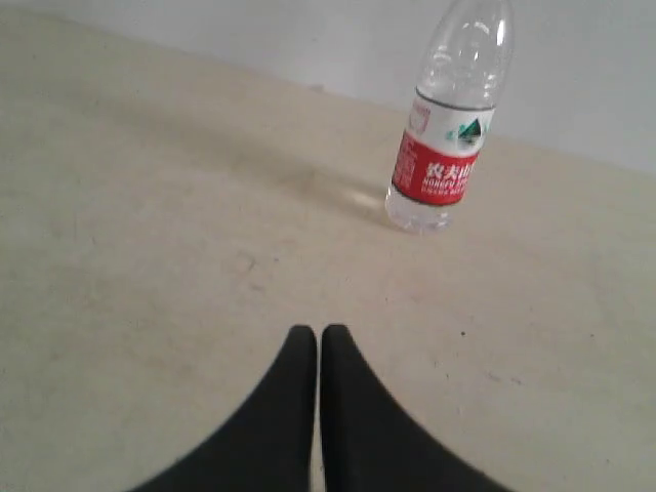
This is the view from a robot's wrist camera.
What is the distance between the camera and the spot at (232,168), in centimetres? Approximately 50.0 cm.
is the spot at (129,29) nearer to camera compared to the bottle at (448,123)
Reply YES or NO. NO.
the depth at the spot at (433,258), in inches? Approximately 16.8 in.
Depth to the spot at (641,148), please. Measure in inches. Approximately 23.6 in.
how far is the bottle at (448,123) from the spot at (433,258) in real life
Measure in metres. Approximately 0.113 m.
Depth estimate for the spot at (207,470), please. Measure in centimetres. Approximately 6.3 cm.
